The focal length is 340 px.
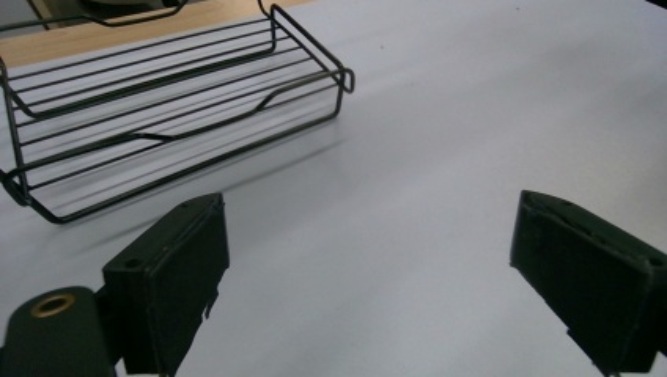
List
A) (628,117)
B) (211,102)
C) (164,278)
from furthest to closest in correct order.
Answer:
1. (628,117)
2. (211,102)
3. (164,278)

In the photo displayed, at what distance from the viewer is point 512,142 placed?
0.272 meters

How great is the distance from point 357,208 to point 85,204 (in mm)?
169

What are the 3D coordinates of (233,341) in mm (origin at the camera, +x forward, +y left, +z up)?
(168, 50, -75)

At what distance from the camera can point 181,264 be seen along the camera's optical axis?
68 mm

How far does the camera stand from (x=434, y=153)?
0.257 meters

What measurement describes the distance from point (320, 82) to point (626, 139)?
0.865ft

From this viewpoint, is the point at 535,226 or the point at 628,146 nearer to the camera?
the point at 535,226

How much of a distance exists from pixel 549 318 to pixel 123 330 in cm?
20.5

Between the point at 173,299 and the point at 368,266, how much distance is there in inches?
5.65

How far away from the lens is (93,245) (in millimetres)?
193

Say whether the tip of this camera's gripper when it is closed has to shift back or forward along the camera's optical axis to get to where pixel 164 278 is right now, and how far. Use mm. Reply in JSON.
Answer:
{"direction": "back", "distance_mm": 51}

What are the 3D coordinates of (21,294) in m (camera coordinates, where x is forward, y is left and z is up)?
(0.174, 0.160, -0.054)

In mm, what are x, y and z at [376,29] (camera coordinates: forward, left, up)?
(366, -46, 172)

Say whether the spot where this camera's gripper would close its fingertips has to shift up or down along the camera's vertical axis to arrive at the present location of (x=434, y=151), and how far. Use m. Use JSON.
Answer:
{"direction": "up", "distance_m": 0.036}

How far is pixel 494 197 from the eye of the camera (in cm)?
23.6

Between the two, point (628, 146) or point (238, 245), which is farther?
point (628, 146)

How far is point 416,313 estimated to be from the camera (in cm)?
18.3

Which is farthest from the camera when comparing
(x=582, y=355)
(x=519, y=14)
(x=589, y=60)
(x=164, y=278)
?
(x=519, y=14)

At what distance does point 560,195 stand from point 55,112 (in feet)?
1.228

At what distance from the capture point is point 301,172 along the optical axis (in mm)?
237

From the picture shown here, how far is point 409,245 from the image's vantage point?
20.8 cm

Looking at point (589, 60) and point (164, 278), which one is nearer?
point (164, 278)

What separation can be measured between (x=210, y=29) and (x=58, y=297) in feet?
1.119

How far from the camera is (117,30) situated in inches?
14.16

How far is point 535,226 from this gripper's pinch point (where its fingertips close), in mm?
51

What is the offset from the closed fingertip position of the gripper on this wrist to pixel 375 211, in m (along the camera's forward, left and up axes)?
(0.108, -0.017, -0.007)
